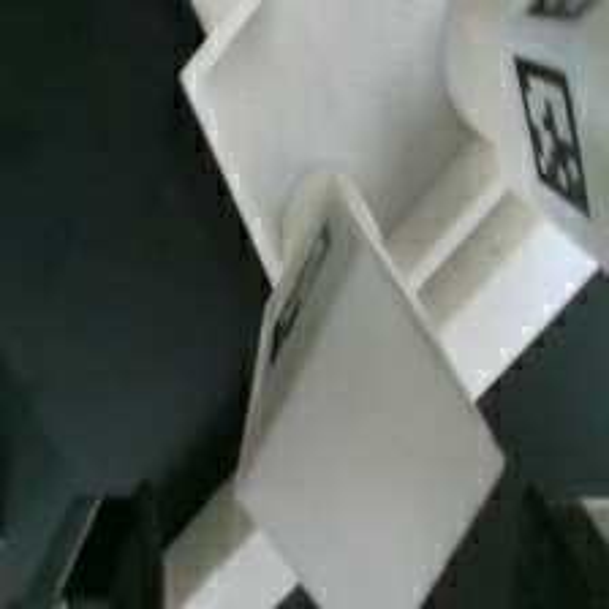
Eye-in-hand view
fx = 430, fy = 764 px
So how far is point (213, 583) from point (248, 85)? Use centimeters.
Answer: It's about 10 centimeters.
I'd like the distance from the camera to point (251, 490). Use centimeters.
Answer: That's 7 centimeters.
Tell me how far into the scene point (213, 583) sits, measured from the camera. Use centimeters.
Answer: Its depth is about 15 centimeters.
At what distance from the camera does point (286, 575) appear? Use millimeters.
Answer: 154 millimeters.
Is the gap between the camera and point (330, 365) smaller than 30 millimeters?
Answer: no
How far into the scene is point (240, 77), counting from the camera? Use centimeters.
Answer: That's 15 centimeters.
